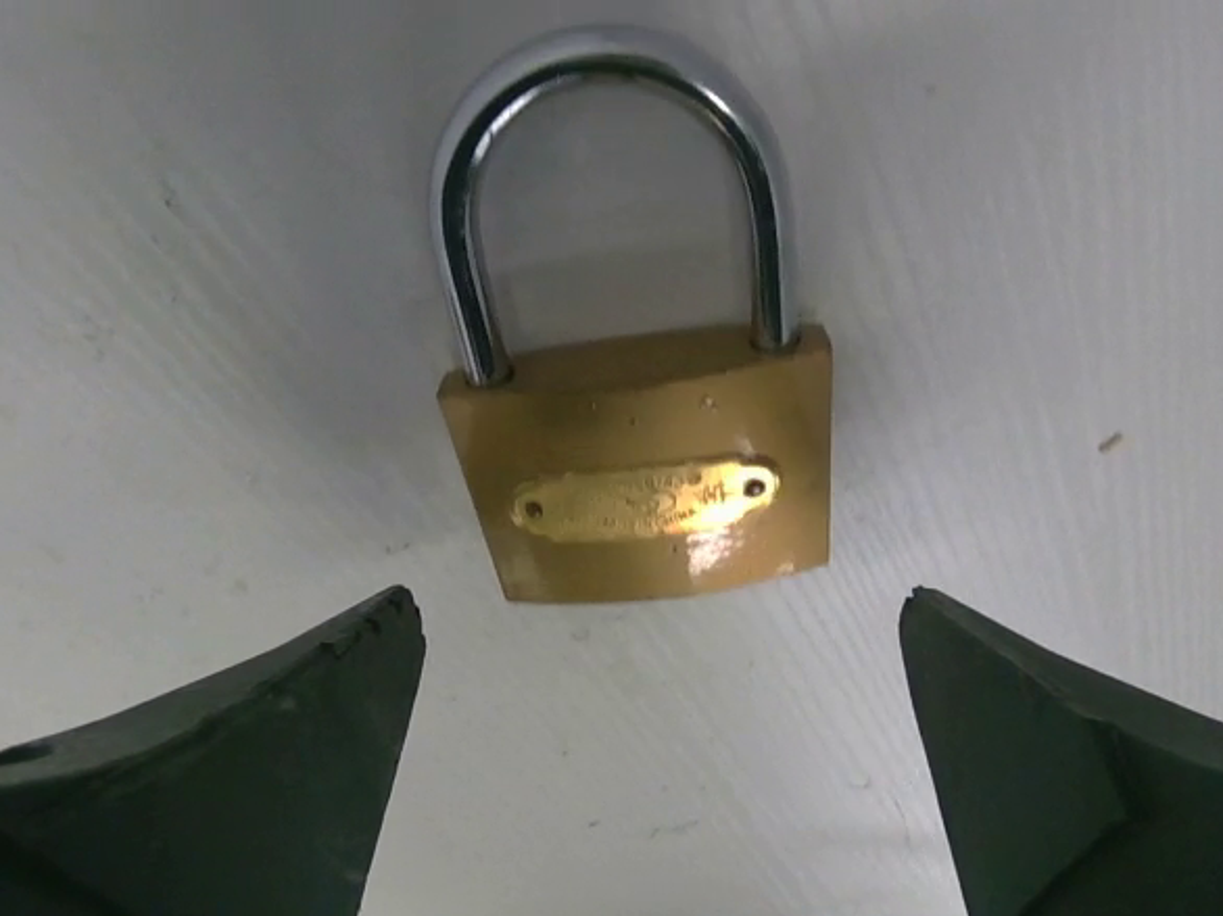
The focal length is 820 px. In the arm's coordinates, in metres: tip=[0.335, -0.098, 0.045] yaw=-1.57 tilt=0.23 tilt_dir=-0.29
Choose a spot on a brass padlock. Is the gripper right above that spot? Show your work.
Brass padlock: pixel (641, 464)
Going straight down, the gripper lands at: (660, 566)
Gap right in the picture ≈ -0.003 m
Gap up in the picture ≈ 0.024 m
Picture right, in the arm's axes = (cos(yaw), sin(yaw)) = (cos(-1.57), sin(-1.57)) = (0.001, -1.000)
Picture up, in the arm's axes = (-sin(yaw), cos(yaw)) = (1.000, 0.001)
Move = gap right · picture right + gap up · picture up = -0.003 · (0.001, -1.000) + 0.024 · (1.000, 0.001) = (0.024, 0.003) m
New position = tip + move = (0.335, -0.098) + (0.024, 0.003) = (0.359, -0.095) m
Distance to move = √(0.024² + 0.003²) = 0.024 m
Lined up (within 0.02 m)? 0.024 ≥ 0.02, so no
